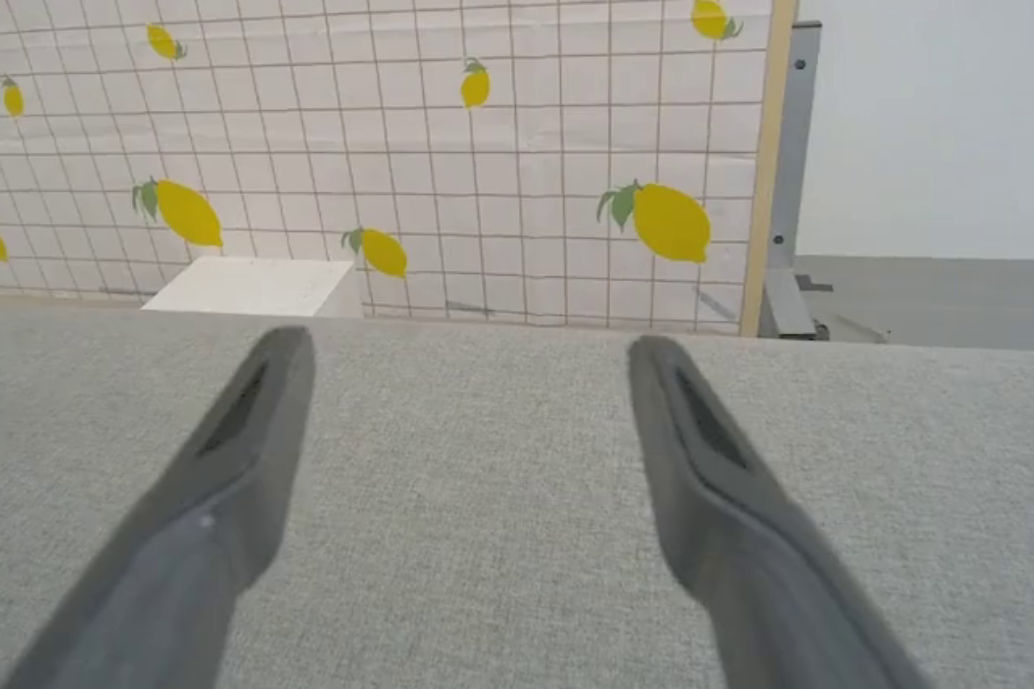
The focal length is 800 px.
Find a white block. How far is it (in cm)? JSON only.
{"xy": [244, 286], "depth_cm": 95.9}
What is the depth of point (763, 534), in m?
0.075
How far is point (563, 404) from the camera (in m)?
0.328
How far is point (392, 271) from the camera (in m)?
0.983
